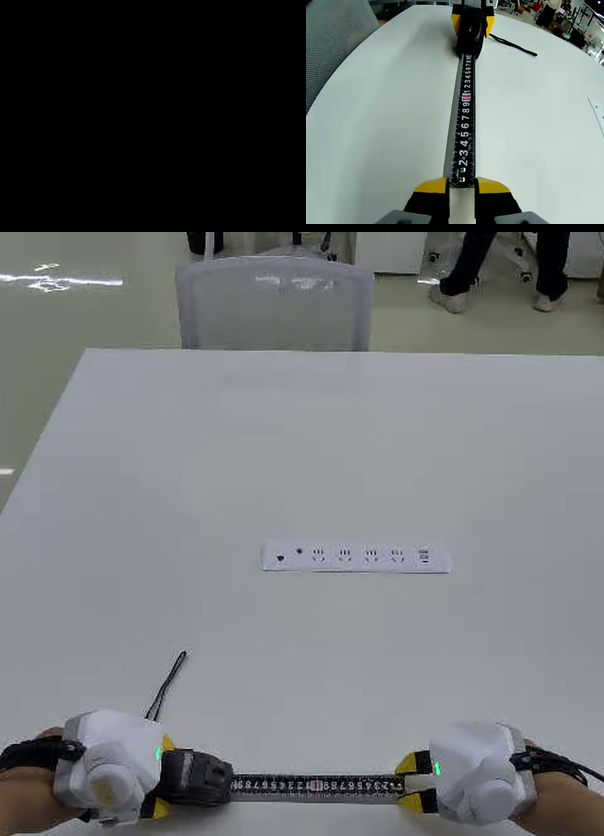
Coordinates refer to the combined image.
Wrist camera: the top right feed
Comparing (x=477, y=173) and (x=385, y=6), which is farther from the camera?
(x=385, y=6)

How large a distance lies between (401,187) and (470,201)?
68mm

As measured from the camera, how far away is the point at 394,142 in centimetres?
14.6

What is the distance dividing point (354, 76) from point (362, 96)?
0.195 ft

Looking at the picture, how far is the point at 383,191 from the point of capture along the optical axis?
114 millimetres

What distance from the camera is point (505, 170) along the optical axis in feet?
0.462

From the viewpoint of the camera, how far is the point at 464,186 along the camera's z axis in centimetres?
11.9

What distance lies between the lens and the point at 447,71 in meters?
0.221

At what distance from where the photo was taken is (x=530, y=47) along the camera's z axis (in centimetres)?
32.8

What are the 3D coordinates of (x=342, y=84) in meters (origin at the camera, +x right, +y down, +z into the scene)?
(-0.195, -0.047, 0.186)

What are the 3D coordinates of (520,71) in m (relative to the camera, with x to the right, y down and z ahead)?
(0.126, -0.079, 0.249)

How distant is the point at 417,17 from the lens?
0.367m

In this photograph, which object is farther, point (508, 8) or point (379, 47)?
point (508, 8)

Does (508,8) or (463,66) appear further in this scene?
(508,8)

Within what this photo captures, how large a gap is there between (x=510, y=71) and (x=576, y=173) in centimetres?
21.2

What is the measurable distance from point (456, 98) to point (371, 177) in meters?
0.140

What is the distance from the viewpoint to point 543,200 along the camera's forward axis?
0.392 ft
